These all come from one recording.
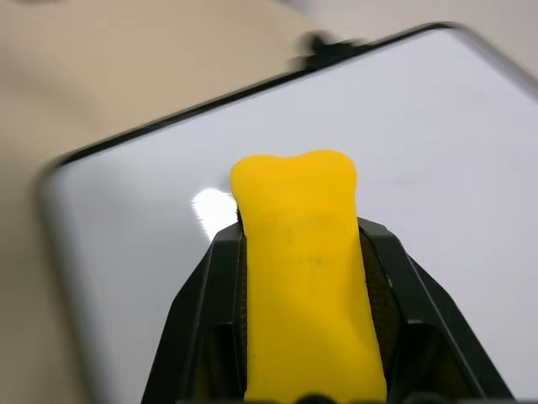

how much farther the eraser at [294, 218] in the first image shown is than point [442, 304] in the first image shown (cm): 2
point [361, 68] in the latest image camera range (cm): 14
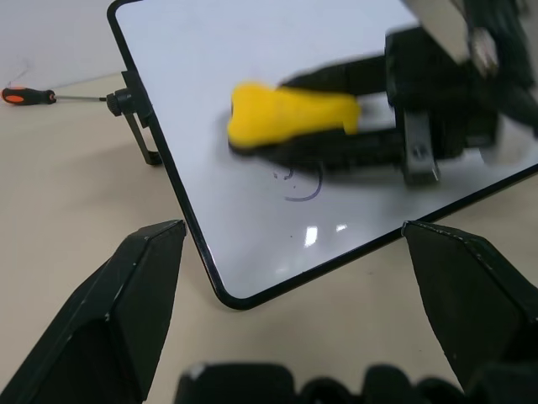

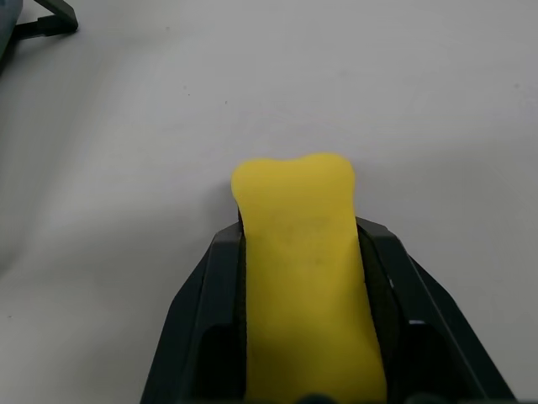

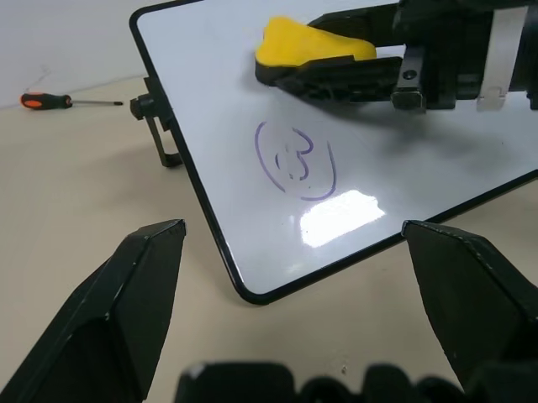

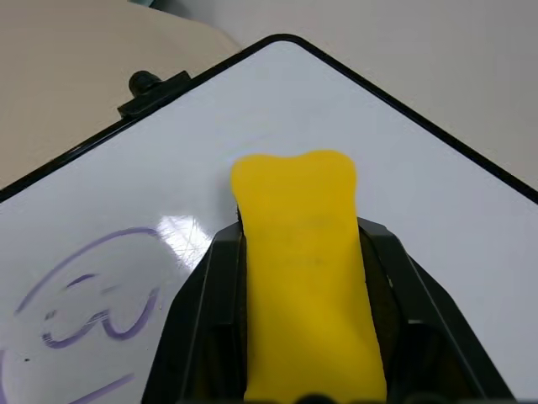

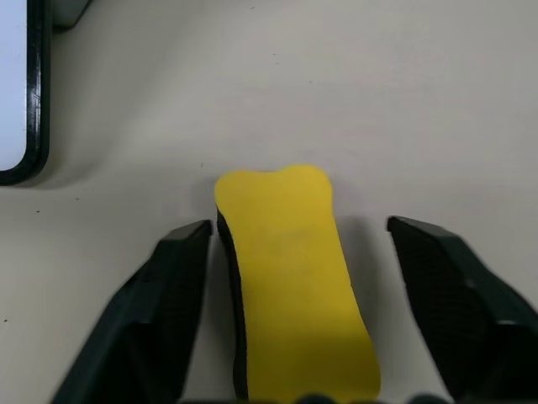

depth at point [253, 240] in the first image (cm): 8
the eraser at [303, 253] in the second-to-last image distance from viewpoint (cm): 9
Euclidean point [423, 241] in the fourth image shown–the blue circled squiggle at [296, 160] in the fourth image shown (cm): 10
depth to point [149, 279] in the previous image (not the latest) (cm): 10
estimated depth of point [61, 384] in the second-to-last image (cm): 9
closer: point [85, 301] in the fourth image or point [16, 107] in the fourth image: point [85, 301] in the fourth image
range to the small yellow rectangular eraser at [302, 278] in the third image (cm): 8
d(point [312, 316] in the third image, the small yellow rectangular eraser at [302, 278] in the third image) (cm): 1
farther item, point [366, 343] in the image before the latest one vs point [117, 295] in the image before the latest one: point [117, 295] in the image before the latest one
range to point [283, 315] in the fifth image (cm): 8
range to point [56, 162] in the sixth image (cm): 11
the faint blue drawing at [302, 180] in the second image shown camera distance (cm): 18
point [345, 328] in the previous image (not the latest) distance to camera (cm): 8
